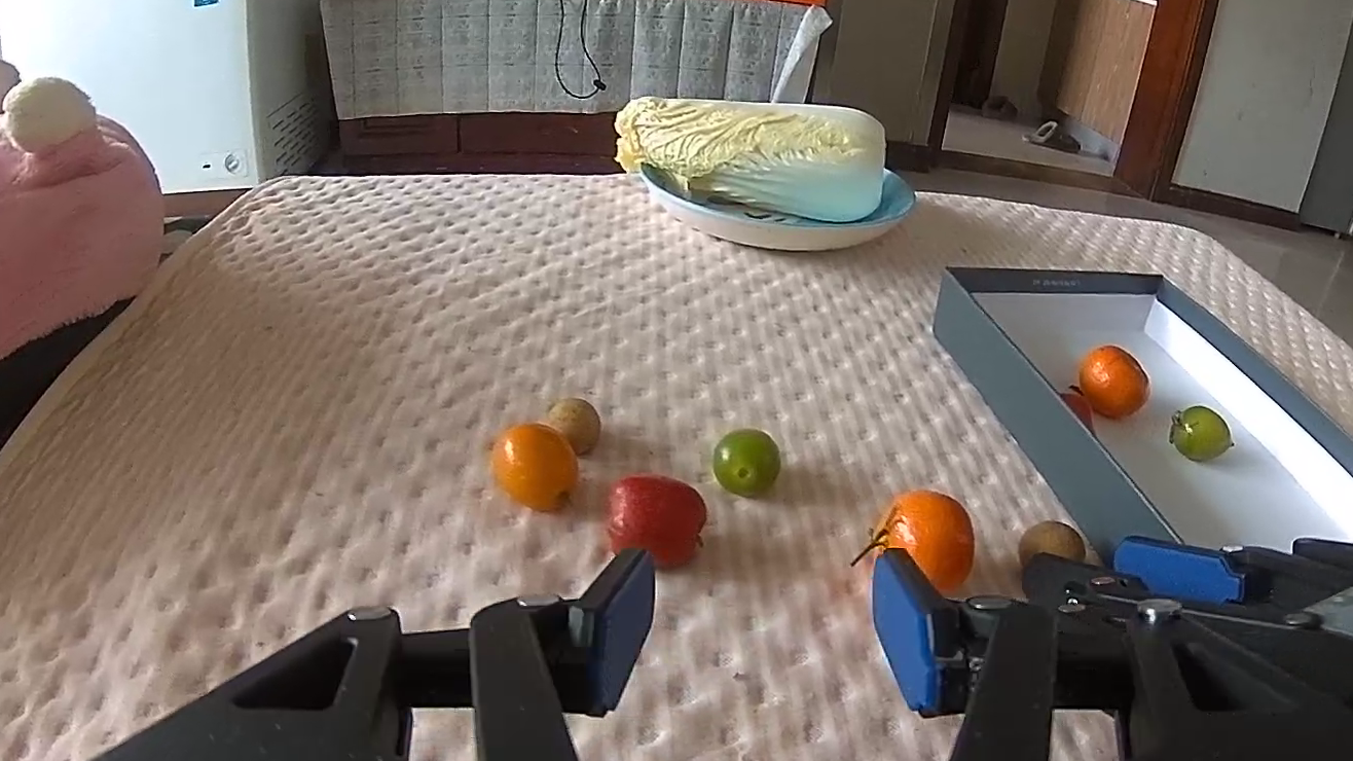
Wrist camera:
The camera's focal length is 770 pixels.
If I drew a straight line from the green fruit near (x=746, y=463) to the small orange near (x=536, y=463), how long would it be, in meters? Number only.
0.080
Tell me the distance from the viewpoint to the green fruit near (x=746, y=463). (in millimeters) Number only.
296
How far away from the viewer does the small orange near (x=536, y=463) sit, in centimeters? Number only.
27.3
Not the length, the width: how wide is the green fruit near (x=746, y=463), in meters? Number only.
0.027
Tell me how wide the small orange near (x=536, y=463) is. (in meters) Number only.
0.035
